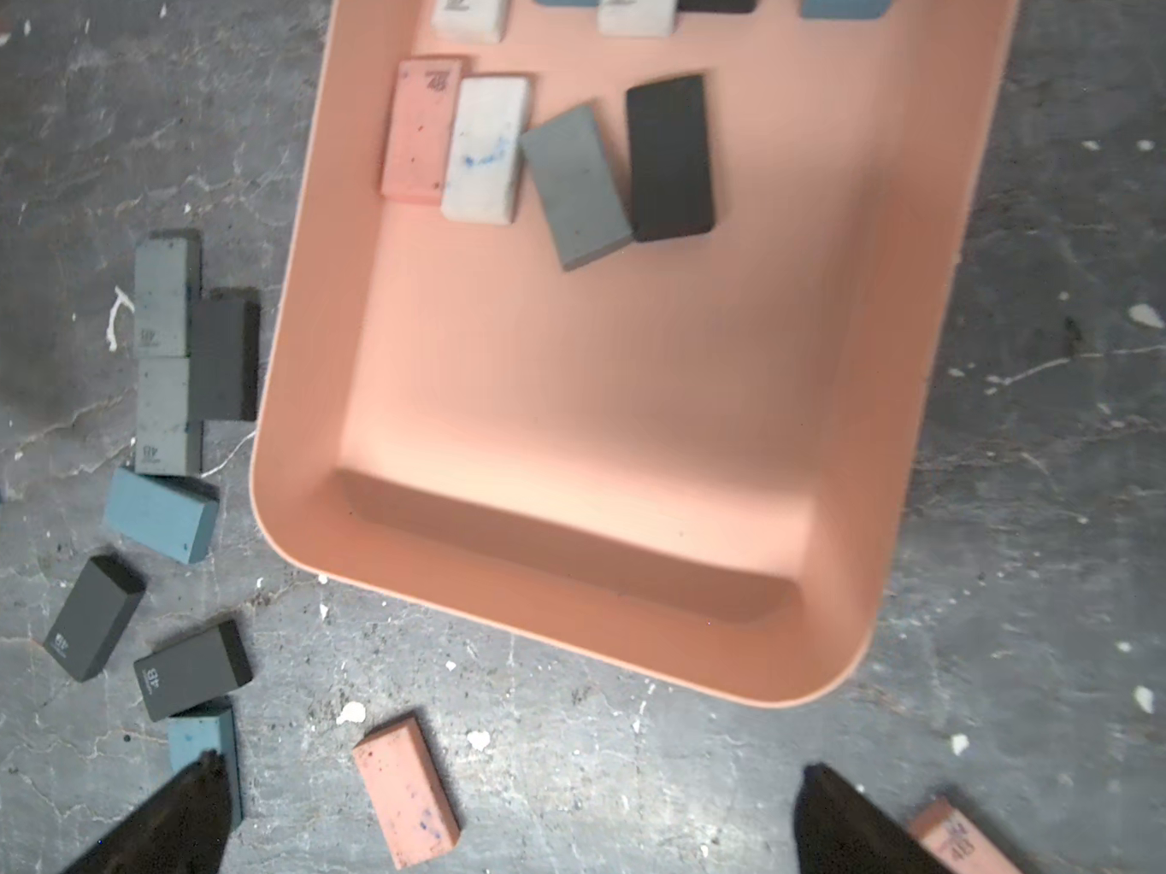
(1) depth from camera for the dark eraser at 670,103
(A) 8.7 cm
(B) 18.5 cm
Solution: (B)
(2) depth from camera for the black eraser at 197,669
(A) 11.3 cm
(B) 95.5 cm
(C) 46.8 cm
(D) 23.0 cm
Solution: (D)
(3) depth from camera for the pink rectangular rubber eraser at 425,85
(A) 42.8 cm
(B) 186.8 cm
(C) 89.4 cm
(D) 20.5 cm
Solution: (D)
(4) Width of the black eraser at 197,669 please.
(A) 2.5 cm
(B) 5.4 cm
Solution: (A)
